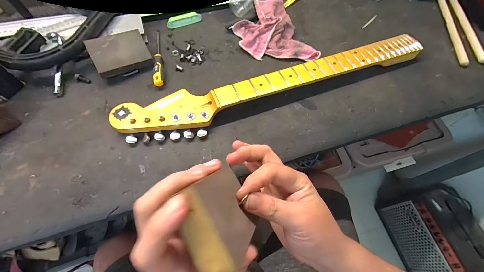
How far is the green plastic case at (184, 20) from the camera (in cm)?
52.0
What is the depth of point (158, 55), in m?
0.45
